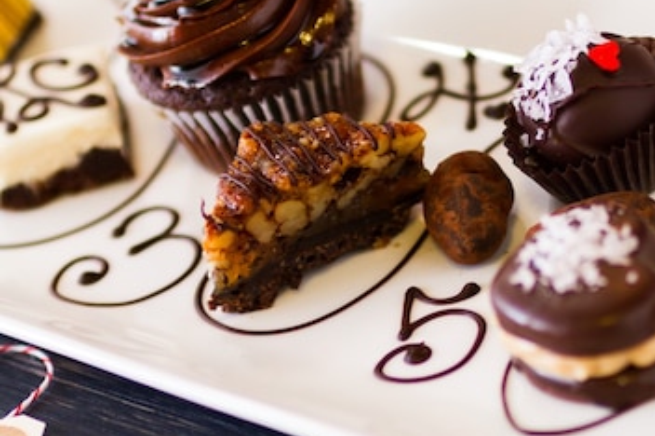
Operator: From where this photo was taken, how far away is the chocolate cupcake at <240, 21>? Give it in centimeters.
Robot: 46.4 cm.
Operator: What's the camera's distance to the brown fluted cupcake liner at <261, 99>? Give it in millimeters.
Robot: 477 mm.
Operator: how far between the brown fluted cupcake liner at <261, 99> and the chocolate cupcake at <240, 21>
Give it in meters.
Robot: 0.022 m.
